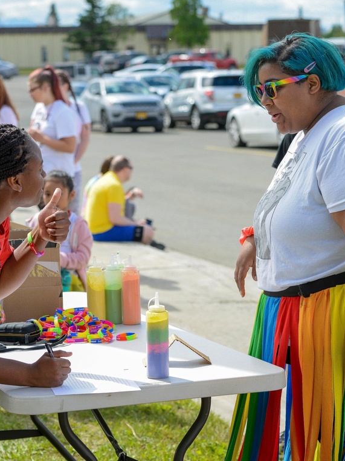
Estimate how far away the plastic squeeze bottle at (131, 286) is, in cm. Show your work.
Endpoints: (129, 255), (131, 325)
Physical size ≈ 30.1 cm
Size in pixels = √((131 − 129)² + (325 − 255)²) = 70 px
Focal length ≈ 750 px
Distance from the camera = focal length × physical size / size in pixels = 750 × 30.1 / 70 = 322.5 cm
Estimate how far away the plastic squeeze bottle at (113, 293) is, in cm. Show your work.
Endpoints: (113, 254), (114, 323)
Physical size ≈ 29.9 cm
Size in pixels = √((114 − 113)² + (323 − 254)²) = 69 px
Distance from the camera = focal length × physical size / size in pixels = 750 × 29.9 / 69 = 325.0 cm
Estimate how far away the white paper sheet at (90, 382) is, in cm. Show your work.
Endpoints: (51, 390), (137, 385)
Physical size ≈ 28.4 cm
Size in pixels = √((137 − 51)² + (390 − 385)²) = 86 px
Distance from the camera = focal length × physical size / size in pixels = 750 × 28.4 / 86 = 247.7 cm
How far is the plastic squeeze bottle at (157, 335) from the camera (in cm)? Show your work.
Endpoints: (156, 292), (158, 379)
Physical size ≈ 29.2 cm
Size in pixels = √((158 − 156)² + (379 − 292)²) = 87 px
Distance from the camera = focal length × physical size / size in pixels = 750 × 29.2 / 87 = 251.7 cm
